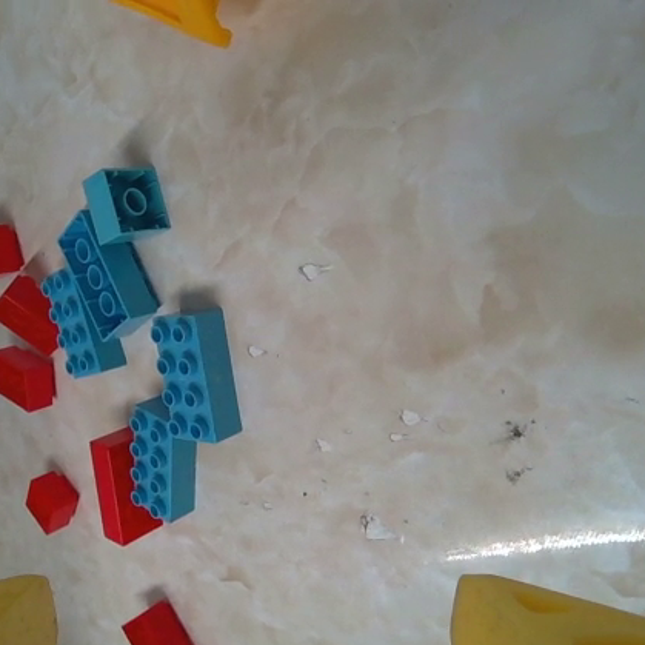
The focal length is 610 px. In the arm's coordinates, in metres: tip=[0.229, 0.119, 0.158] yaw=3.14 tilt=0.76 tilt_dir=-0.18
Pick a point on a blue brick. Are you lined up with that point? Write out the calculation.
Blue brick: at (193, 345)
Spot straight below the gripper: (563, 375)
Error right in the picture ≈ -0.156 m
Error up in the picture ≈ -0.015 m (measured parallel to the ground, though from here the point appears above the landing spot)
Picture right, in the arm's axes = (cos(yaw), sin(yaw)) = (cos(3.14), sin(3.14)) = (-1.000, 0.002)
Picture up, in the arm's axes = (-sin(yaw), cos(yaw)) = (-0.002, -1.000)
Move = error right * picture right + error up * picture up = -0.156 * (-1.000, 0.002) + (-0.015) * (-0.002, -1.000) = (0.156, 0.015) m
New position = tip + move = (0.229, 0.119) + (0.156, 0.015) = (0.385, 0.134) m
Length of the move = sqrt(0.156^2 + 0.015^2) = 0.157 m
Lined up (within 0.02 m)? 0.157 >= 0.02, so no
